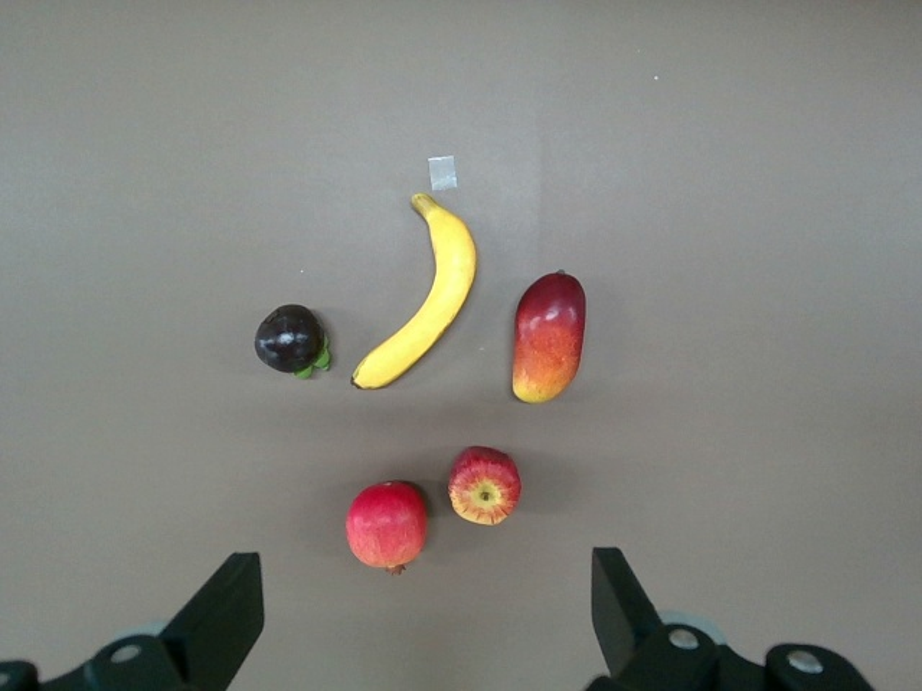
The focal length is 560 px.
The side of the gripper that the small round apple at (484,485) is on is the right.
Horizontally, the plain red round fruit is offset from the gripper to the left.
Ignoring sideways offset, the plain red round fruit is ahead of the fingertips along the gripper's axis by 33cm.
